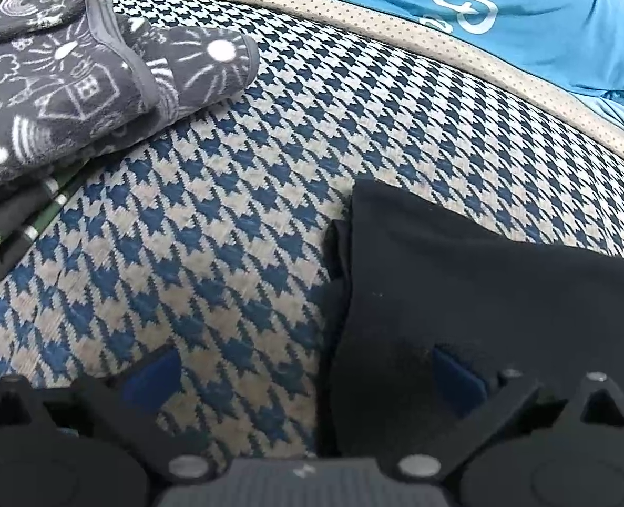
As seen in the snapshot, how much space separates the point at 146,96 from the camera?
16.5cm

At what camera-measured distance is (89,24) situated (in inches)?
7.34

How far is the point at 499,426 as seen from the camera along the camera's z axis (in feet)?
0.230

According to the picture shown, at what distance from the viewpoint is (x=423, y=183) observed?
0.251 metres

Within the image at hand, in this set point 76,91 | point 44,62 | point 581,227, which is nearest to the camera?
point 76,91

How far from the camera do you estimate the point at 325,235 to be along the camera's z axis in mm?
216

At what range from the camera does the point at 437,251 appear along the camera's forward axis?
0.202m

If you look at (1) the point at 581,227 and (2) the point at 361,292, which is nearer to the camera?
(2) the point at 361,292

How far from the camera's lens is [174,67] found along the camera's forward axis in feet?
0.641

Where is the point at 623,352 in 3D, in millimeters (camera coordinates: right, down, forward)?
(196, 61, 182)

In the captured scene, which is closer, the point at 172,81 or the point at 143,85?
the point at 143,85

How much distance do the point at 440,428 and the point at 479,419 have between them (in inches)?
3.80

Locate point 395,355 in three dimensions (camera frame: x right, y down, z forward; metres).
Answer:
(0.037, 0.045, 0.168)

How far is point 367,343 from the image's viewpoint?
166 millimetres

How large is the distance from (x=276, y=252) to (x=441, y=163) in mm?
142

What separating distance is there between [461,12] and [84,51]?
1.202 ft

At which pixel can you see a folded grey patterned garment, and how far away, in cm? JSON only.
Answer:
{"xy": [4, 116], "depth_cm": 12.8}

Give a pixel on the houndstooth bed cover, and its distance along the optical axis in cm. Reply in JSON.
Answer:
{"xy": [200, 232], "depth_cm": 20.0}

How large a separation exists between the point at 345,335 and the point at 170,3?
396 mm
